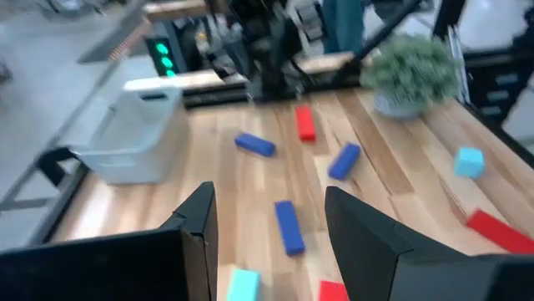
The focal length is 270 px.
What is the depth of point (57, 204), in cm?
43.1
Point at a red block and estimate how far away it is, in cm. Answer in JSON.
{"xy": [514, 242], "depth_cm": 30.7}
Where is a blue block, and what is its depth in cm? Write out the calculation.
Location: (286, 216)
Endpoints: (282, 201), (296, 254)
Span in the image = sqrt((296 - 282)^2 + (254 - 201)^2) = 55 px
Real span: about 7.7 cm
Distance from the camera = focal length * real span / span in the image = 270 * 7.7 / 55 = 37.8 cm
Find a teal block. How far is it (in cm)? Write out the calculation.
Location: (470, 155)
Endpoints: (468, 176), (471, 148)
Span in the image = sqrt((471 - 468)^2 + (176 - 148)^2) = 28 px
Real span: about 4.2 cm
Distance from the camera = focal length * real span / span in the image = 270 * 4.2 / 28 = 40.5 cm
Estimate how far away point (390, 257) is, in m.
0.060
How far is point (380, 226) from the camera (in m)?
0.070
